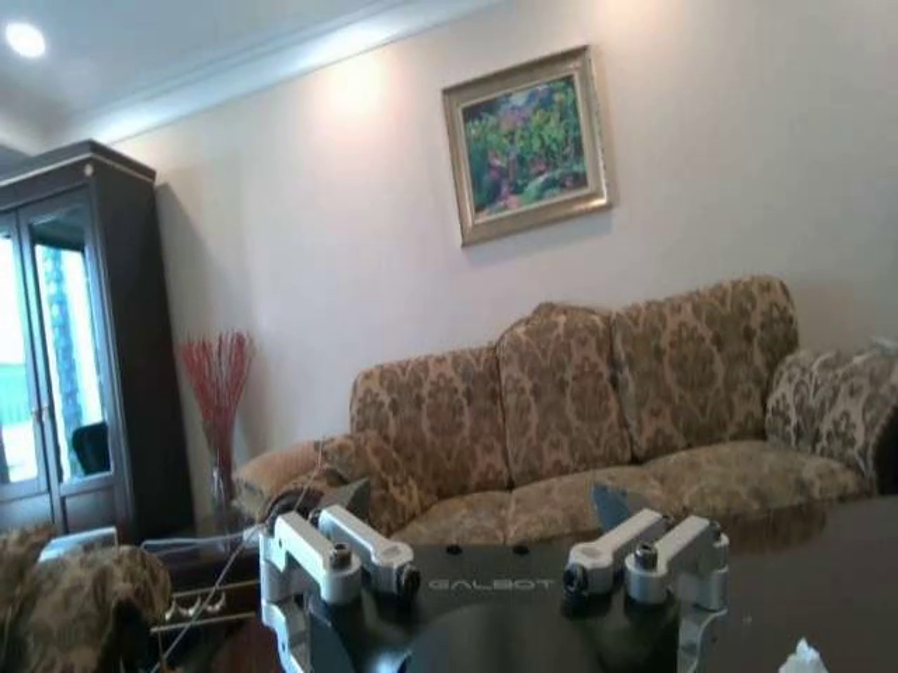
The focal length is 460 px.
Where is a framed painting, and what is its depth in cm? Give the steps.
Location: (525, 129)
Endpoints: (452, 155), (599, 136)
Apparent size = √((599 − 452)² + (155 − 136)²) = 148 px
Actual size ≈ 77.7 cm
Depth = focal length × actual size / apparent size = 460 × 77.7 / 148 = 241.5 cm
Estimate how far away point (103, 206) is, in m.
2.38
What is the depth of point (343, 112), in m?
2.62
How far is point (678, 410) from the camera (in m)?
1.94
